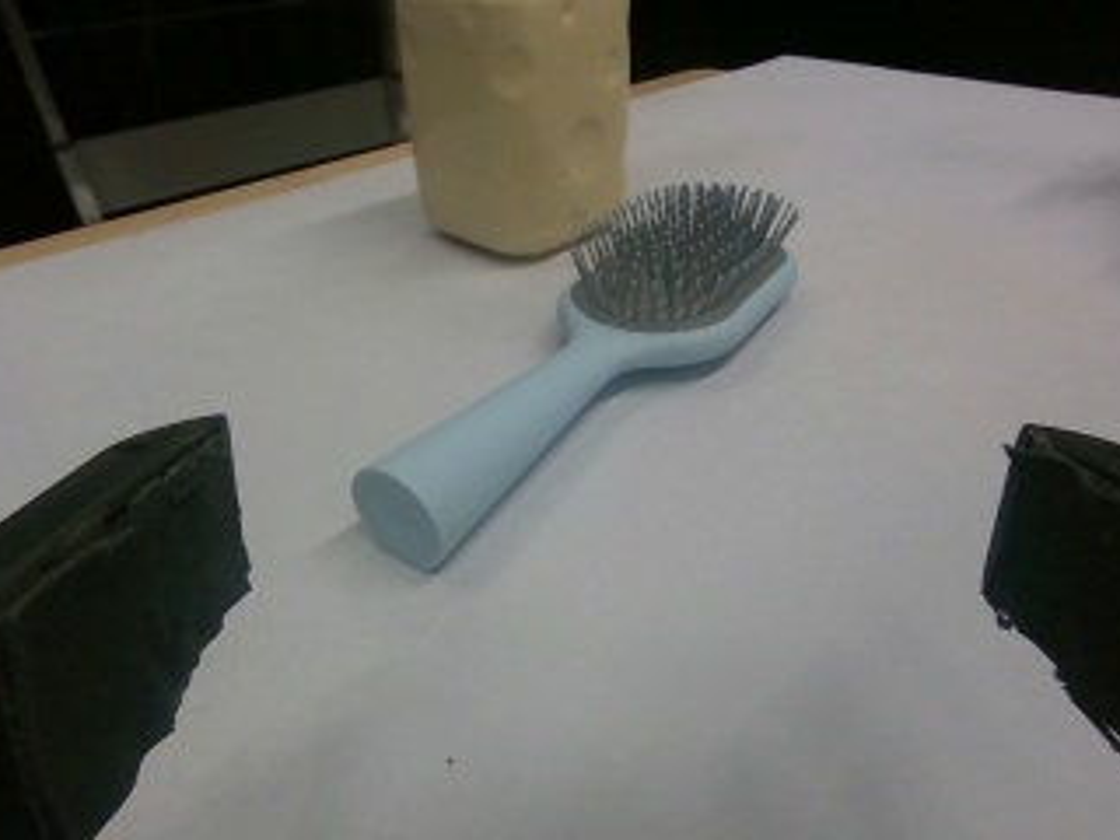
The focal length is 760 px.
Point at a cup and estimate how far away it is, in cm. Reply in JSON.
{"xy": [512, 113], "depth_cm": 31.1}
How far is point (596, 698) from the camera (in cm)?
16.6
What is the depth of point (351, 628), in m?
0.184
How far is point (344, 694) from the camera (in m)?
0.168
